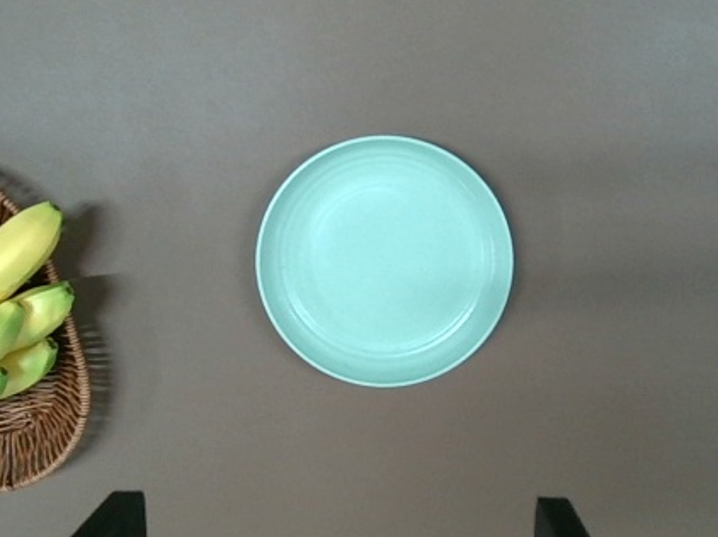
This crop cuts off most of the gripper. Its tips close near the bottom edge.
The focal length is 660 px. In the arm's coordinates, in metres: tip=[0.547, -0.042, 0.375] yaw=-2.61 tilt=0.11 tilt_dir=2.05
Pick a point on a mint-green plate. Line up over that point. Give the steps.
Mint-green plate: pixel (383, 243)
Spot straight below the gripper: (372, 269)
Gap right in the image ≈ 0.009 m
Gap up in the image ≈ 0.021 m
Image right, in the arm's axes = (cos(yaw), sin(yaw)) = (cos(-2.61), sin(-2.61)) = (-0.862, -0.507)
Image up, in the arm's axes = (-sin(yaw), cos(yaw)) = (0.507, -0.862)
Move = gap right · image right + gap up · image up = 0.009 · (-0.862, -0.507) + 0.021 · (0.507, -0.862) = (0.003, -0.023) m
Target = tip + move = (0.547, -0.042) + (0.003, -0.023) = (0.550, -0.065) m
Distance to move = √(0.003² + (-0.023)²) = 0.023 m
Lined up before the move (within 0.02 m)? 0.023 ≥ 0.02, so no
